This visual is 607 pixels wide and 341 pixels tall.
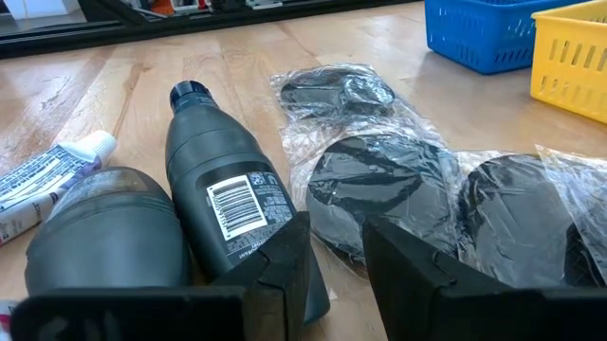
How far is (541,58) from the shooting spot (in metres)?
0.211

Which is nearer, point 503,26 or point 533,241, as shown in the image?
point 533,241

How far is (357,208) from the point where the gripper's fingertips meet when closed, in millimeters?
25

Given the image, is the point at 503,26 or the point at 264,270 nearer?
the point at 264,270

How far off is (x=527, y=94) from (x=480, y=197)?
0.157 m

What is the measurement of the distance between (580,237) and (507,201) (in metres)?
0.026

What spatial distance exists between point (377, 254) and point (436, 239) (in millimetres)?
46

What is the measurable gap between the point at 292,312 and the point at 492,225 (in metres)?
0.098

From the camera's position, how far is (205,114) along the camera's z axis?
6.23 inches

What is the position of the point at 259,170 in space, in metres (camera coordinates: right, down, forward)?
(-0.019, -0.001, 0.131)

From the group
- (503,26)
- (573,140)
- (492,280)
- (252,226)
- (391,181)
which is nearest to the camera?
(492,280)

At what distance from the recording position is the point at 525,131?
0.193 m

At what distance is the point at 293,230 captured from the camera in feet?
0.293

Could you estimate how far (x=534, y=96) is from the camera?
22.6cm

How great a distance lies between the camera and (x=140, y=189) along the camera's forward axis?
0.126 m

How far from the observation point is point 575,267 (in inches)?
4.23

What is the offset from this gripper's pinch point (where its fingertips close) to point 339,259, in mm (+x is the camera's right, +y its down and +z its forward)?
(4, 18, 20)

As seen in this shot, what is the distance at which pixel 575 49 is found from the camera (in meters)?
0.192

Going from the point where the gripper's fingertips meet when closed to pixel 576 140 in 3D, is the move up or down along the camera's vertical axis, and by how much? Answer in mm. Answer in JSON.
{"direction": "up", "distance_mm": 37}

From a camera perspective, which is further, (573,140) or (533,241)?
(573,140)

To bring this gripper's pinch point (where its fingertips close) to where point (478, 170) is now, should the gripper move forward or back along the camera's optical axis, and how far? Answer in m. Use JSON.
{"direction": "forward", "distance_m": 0.033}

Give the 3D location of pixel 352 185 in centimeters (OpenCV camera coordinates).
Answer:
(2.2, 0.6, 13.9)

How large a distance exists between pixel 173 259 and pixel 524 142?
200 millimetres

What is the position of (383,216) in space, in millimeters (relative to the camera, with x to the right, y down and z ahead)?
(33, 19, 129)

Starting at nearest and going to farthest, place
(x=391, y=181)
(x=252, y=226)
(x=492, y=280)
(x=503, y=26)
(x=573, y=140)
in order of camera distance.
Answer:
1. (x=492, y=280)
2. (x=252, y=226)
3. (x=391, y=181)
4. (x=573, y=140)
5. (x=503, y=26)

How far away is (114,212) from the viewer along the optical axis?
112 millimetres

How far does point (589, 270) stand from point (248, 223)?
121 mm
